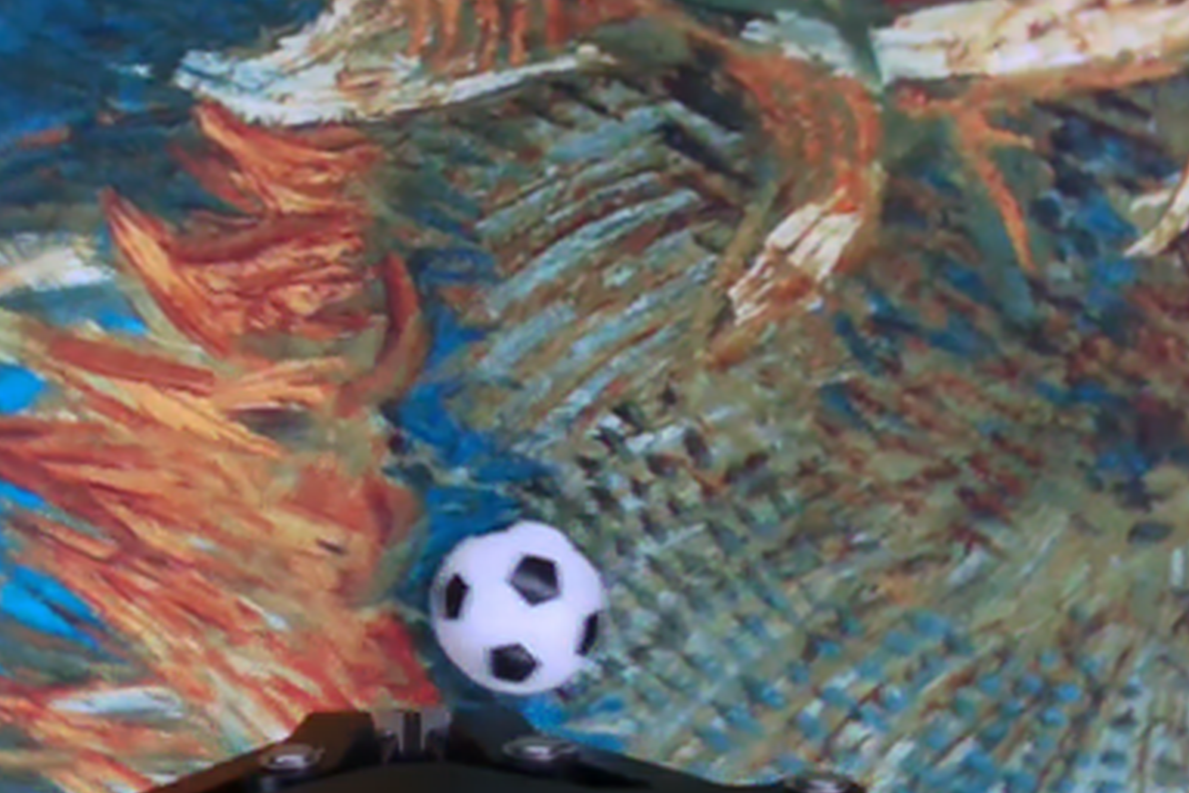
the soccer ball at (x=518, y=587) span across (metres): 0.033
